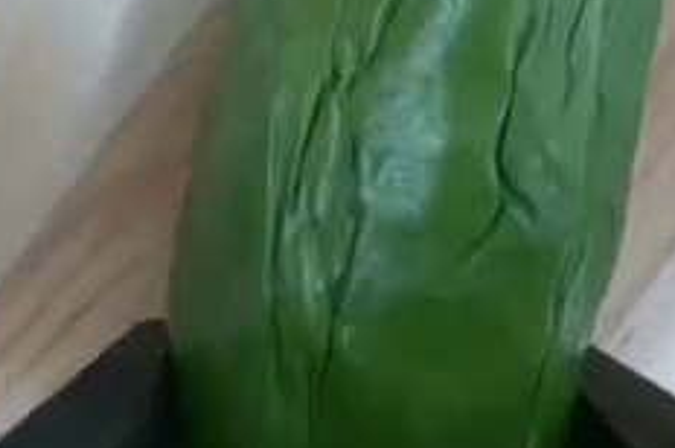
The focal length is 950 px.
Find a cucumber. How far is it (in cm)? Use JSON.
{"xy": [429, 228], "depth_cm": 8.0}
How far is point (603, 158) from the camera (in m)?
0.082
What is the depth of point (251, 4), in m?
0.090
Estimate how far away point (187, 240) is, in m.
0.096
